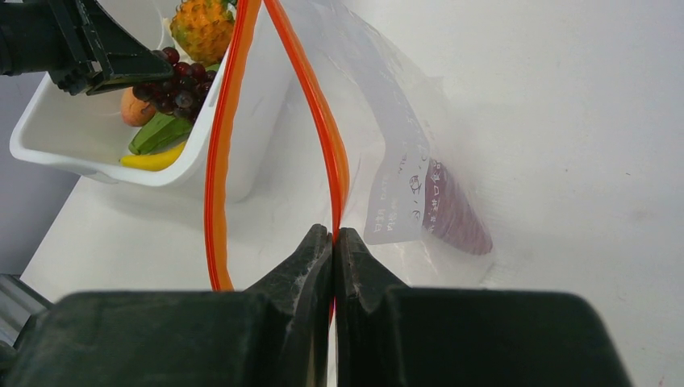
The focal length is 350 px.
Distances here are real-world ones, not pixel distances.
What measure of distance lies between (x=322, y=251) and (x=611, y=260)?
32.2 centimetres

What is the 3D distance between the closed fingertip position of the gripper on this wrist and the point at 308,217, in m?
0.283

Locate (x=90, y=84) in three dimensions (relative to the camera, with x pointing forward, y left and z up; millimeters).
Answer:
(329, 238, 103)

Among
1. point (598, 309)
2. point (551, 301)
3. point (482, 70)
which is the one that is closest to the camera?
point (551, 301)

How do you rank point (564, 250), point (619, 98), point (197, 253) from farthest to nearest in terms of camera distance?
point (197, 253) > point (619, 98) > point (564, 250)

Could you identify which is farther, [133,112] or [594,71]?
[133,112]

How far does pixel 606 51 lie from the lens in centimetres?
38.1

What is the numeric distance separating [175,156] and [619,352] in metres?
0.540

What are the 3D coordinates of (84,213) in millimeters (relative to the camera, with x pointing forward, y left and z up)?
(566, 420, -35)

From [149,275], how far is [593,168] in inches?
21.77

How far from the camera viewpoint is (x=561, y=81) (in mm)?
386

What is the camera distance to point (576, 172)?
35.0 centimetres

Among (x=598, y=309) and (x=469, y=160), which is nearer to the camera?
(x=598, y=309)

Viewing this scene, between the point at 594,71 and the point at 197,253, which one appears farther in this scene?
the point at 197,253

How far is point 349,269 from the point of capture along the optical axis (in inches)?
3.87

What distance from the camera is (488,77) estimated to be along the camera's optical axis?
41.6 centimetres

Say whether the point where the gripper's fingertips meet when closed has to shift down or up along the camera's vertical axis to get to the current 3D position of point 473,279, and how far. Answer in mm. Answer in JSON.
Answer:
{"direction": "down", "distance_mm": 69}

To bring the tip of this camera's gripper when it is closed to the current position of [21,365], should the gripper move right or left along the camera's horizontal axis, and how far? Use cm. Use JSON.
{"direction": "left", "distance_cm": 2.5}

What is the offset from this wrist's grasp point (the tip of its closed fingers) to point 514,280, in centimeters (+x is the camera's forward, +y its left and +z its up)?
(18.5, -17.2, -6.7)

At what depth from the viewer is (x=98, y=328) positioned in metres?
0.032

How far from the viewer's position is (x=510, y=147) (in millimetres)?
379

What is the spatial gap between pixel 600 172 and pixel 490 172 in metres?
0.101

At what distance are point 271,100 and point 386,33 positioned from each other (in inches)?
7.44

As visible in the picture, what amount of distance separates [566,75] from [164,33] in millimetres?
616

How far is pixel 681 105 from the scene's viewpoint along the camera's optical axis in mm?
339

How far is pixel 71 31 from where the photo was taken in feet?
0.998

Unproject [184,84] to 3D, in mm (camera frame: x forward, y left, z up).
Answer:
(414, 185, 129)
